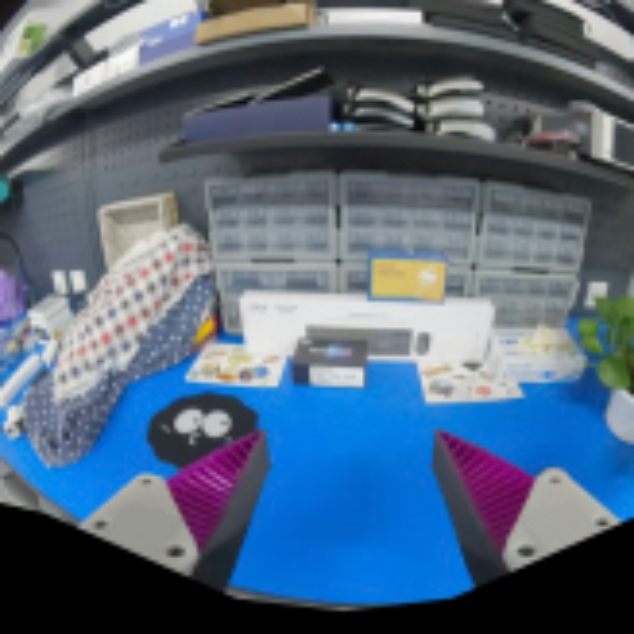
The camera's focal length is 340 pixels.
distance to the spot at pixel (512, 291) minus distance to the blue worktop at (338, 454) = 16.8 cm
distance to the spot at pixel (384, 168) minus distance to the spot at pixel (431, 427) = 20.5 cm
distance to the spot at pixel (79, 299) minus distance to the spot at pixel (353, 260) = 41.2 cm
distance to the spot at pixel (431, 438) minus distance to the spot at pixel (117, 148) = -29.7 cm
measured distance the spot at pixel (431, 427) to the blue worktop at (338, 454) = 16.9 cm
